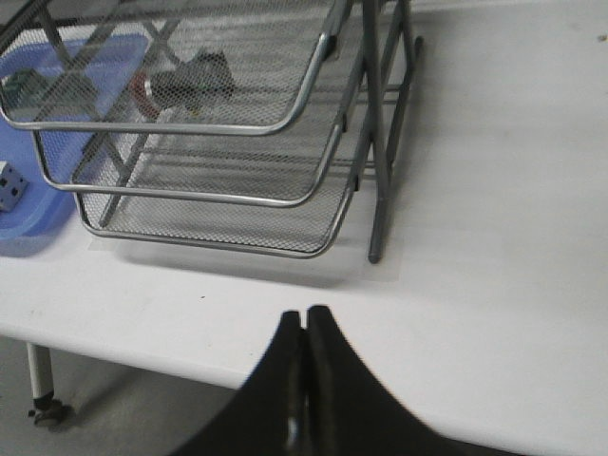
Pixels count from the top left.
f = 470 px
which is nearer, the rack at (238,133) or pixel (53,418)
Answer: the rack at (238,133)
